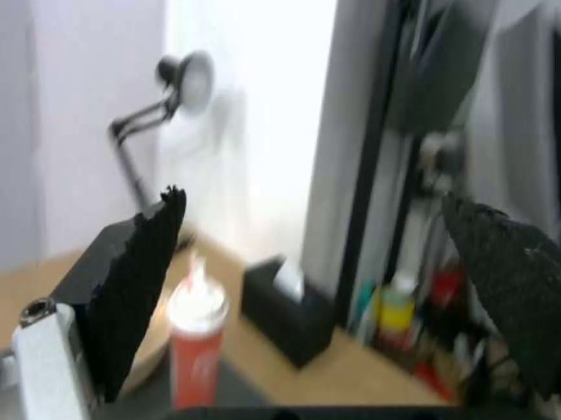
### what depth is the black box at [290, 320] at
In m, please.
0.669

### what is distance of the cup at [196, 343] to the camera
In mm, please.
443

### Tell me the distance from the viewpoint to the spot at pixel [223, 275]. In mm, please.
924

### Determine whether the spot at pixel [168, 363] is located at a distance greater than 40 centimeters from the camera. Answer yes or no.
Yes.

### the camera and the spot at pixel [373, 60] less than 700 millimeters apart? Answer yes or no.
No.

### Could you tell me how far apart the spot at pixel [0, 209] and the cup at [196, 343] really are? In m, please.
1.040

